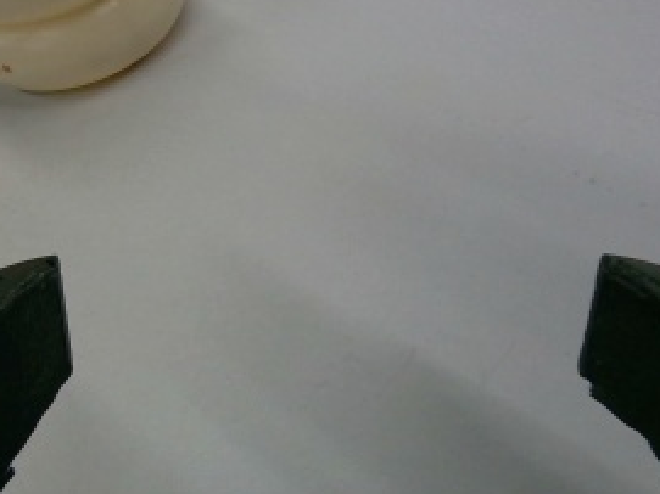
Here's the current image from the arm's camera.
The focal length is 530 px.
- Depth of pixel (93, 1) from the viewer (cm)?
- 18.6 cm
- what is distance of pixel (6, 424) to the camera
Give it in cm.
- 6.9 cm
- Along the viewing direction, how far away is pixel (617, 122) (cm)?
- 18.3 cm
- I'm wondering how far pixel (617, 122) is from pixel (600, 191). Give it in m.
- 0.030 m
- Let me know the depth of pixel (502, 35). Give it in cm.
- 21.0 cm
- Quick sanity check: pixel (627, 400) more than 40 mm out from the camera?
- yes
